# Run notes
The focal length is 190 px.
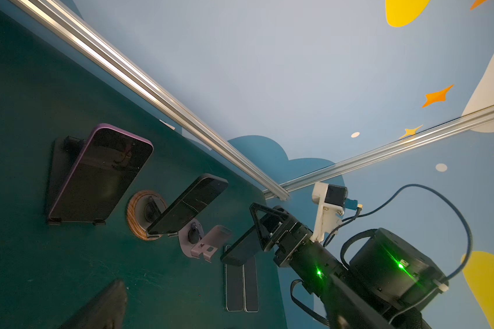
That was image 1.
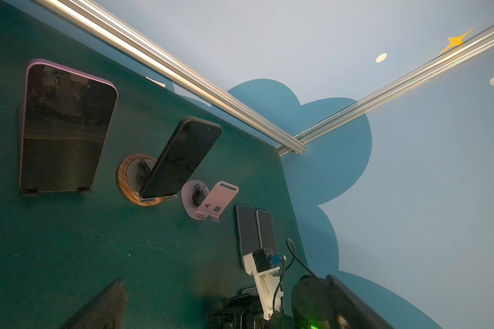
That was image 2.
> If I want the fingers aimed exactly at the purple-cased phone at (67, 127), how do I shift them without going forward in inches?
The offset is 6.3 inches left and 1.5 inches up.
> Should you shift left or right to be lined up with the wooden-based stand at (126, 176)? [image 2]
Left, I think.
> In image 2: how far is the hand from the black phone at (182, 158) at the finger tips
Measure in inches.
The gap is 8.0 inches.
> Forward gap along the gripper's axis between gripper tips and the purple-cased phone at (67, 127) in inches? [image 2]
The purple-cased phone at (67, 127): 5.6 inches.
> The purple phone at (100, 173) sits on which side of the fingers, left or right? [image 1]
That's left.
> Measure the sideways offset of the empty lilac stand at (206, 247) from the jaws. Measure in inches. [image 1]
Something like 1.3 inches left.
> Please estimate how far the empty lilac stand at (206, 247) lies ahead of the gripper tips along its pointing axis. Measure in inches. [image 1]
Around 9.4 inches to go.
